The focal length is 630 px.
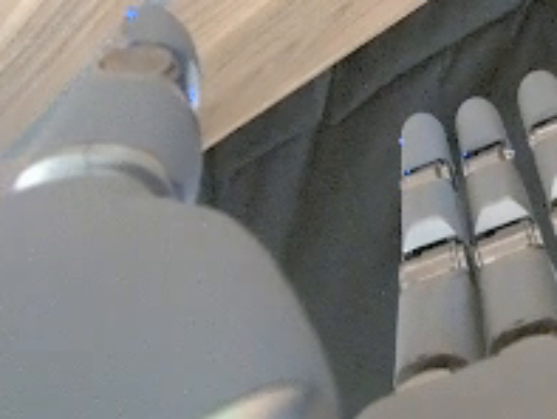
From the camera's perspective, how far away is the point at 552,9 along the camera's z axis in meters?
0.532

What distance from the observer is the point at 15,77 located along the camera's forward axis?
0.592m

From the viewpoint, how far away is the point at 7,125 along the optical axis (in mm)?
688

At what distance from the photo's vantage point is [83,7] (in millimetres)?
506

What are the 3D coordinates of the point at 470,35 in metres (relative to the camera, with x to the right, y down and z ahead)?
(0.193, -0.161, 0.602)

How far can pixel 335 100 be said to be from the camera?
0.760 metres

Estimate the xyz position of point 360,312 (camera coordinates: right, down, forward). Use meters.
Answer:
(0.104, 0.116, 0.768)

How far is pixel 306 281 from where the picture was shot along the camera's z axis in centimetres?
83.6

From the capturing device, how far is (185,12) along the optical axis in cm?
54.6

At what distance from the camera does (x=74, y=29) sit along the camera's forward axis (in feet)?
1.761

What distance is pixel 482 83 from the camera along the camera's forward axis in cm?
59.8

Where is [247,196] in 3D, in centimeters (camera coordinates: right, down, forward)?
(-3.4, -1.6, 91.2)
